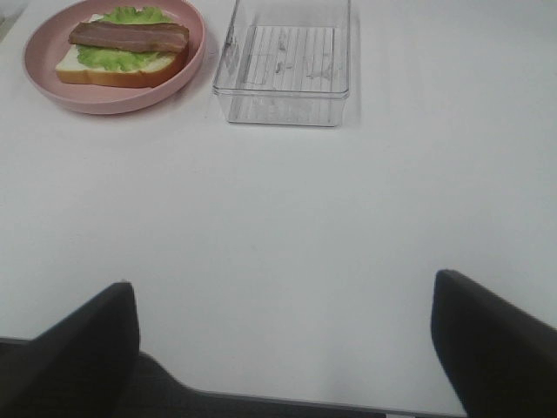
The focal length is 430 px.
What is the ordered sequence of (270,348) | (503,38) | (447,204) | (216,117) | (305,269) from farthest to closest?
(503,38) → (216,117) → (447,204) → (305,269) → (270,348)

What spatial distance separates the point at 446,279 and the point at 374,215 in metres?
0.276

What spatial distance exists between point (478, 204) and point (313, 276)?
162mm

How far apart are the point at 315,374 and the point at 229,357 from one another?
2.51 inches

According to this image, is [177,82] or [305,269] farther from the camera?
[177,82]

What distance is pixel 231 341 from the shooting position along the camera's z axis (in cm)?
32.8

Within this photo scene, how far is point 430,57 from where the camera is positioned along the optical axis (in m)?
0.502

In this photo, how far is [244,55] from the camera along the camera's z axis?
0.519 m

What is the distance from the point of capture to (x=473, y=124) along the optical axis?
0.440 m

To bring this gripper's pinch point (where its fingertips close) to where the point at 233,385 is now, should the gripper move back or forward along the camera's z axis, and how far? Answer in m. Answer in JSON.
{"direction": "forward", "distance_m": 0.191}

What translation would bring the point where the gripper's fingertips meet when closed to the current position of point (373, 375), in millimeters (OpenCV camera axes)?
(67, 98, 190)

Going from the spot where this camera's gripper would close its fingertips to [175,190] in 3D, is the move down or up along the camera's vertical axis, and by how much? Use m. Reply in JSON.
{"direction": "up", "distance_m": 0.034}

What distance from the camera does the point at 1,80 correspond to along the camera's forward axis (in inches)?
20.06

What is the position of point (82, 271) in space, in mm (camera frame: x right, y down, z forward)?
(-164, 65, 366)

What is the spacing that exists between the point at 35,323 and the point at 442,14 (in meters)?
0.548

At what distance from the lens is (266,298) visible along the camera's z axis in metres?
0.346

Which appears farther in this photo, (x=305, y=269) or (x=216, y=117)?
(x=216, y=117)

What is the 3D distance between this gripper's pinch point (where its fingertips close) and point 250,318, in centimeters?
22.8

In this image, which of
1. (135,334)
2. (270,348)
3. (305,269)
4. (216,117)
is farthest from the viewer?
(216,117)

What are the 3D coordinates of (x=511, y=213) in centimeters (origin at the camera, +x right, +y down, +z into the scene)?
(20.1, 1.8, 38.0)

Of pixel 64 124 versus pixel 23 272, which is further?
pixel 64 124

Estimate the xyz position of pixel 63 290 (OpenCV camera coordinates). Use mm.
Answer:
(-174, 79, 357)

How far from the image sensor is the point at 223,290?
1.152 feet

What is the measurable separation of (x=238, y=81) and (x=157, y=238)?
8.23 inches

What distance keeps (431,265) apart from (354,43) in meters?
0.290

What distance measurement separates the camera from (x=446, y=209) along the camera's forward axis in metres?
0.385

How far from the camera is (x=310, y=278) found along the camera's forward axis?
354 millimetres
